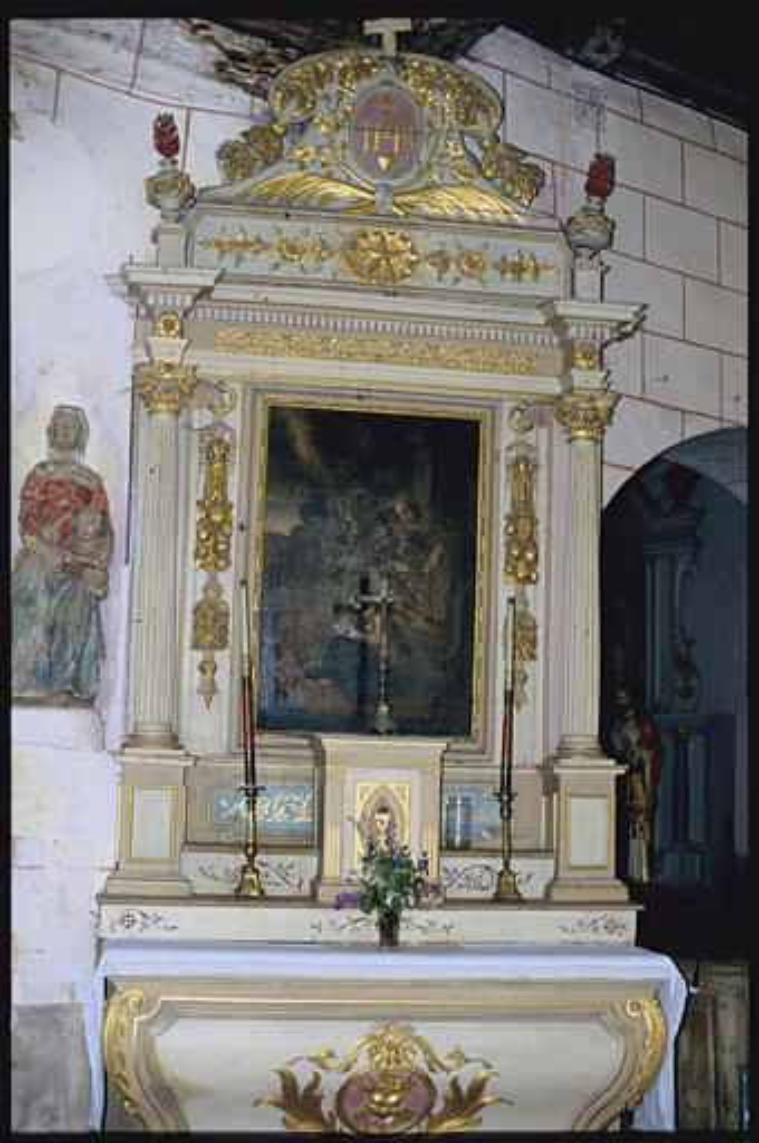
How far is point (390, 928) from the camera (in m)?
6.54
